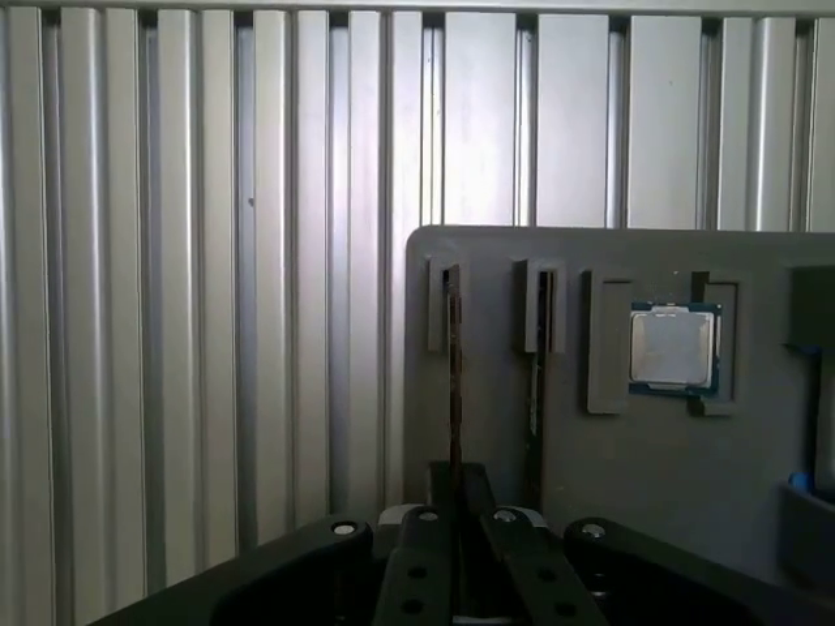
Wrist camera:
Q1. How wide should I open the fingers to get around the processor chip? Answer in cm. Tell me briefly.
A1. About 3.3 centimetres across.

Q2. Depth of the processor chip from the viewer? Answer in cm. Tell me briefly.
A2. About 20.1 centimetres.

